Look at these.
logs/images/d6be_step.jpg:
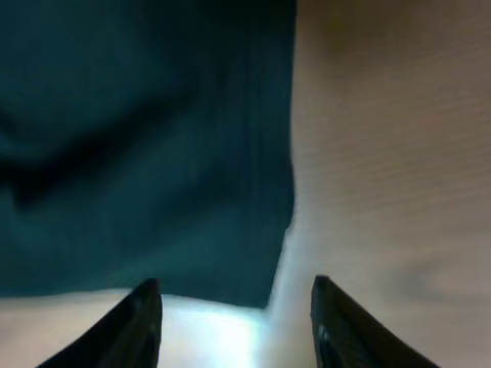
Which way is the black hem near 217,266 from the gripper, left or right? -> left
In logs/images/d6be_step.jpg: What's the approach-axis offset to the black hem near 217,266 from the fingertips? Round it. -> 8 cm
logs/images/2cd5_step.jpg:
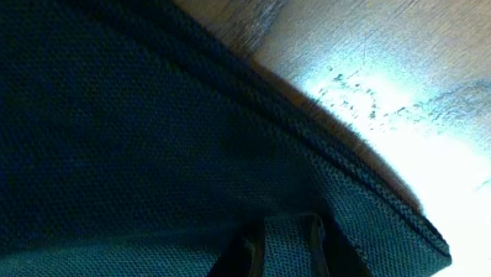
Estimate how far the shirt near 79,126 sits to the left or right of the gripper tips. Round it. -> 4 cm to the left
